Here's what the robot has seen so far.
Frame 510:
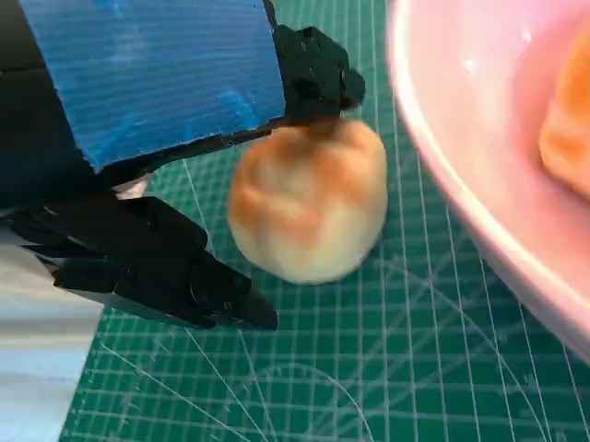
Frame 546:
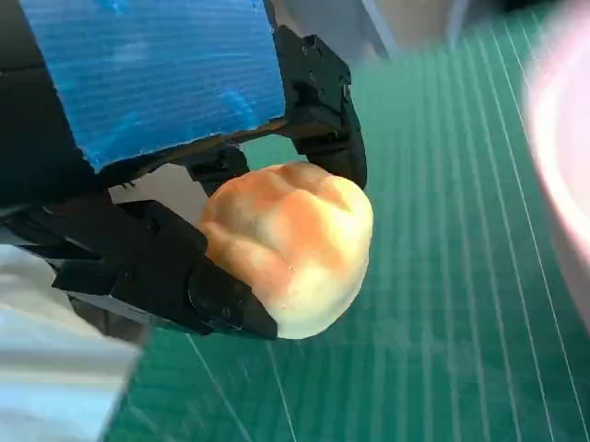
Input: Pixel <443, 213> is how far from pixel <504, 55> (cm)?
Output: 19.4 centimetres.
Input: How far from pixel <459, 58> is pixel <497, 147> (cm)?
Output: 14.0 centimetres.
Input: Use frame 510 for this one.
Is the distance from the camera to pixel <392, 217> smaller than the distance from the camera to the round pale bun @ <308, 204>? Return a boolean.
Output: False
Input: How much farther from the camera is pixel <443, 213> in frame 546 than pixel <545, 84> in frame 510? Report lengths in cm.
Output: 8.6 centimetres.
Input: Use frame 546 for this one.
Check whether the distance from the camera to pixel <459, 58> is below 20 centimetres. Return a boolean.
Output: False
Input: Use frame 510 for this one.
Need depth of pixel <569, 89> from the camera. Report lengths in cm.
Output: 10.7 centimetres.
